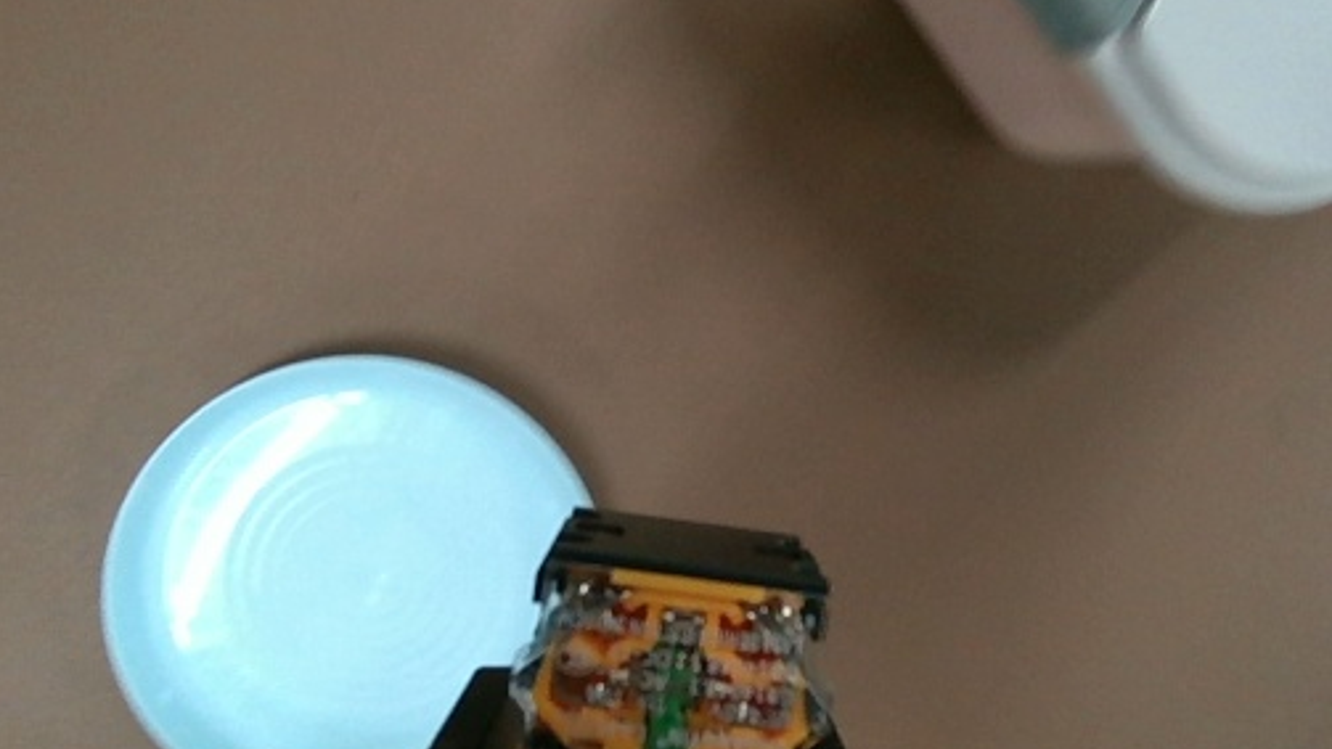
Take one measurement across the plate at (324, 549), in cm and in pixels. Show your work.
Real size ≈ 18.1 cm
Edge pixels: (160, 743), (486, 388)
Size in the image = √((486 - 160)² + (743 - 388)²) = 482 px
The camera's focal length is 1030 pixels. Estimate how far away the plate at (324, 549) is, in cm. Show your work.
Depth = focal length · real size / size in the image = 1030 · 18.1 / 482 = 38.7 cm
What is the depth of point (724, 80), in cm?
41.3
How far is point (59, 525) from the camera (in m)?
0.385
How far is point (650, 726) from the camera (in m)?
0.119
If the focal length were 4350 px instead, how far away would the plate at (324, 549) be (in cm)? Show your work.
Depth = focal length · real size / size in the image = 4350 · 18.1 / 482 = 163.4 cm
